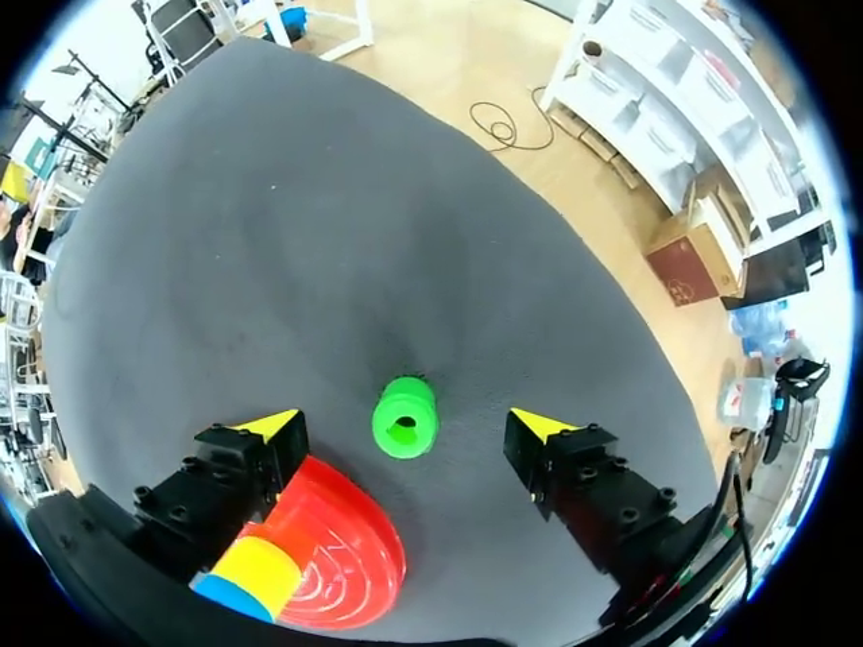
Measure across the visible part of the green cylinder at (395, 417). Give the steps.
Real size ≈ 2.4 cm
Edge pixels: (372, 417), (437, 417)
Size in the image = 437 − 372 = 65 px
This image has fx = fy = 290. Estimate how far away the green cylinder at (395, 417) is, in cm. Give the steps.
Depth = focal length × real size / size in the image = 290 × 2.4 / 65 = 10.7 cm
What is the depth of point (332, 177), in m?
0.160
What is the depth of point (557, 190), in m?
0.948
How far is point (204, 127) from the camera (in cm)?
17.5
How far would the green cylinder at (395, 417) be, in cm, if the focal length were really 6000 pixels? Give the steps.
Depth = focal length × real size / size in the image = 6000 × 2.4 / 65 = 221.5 cm
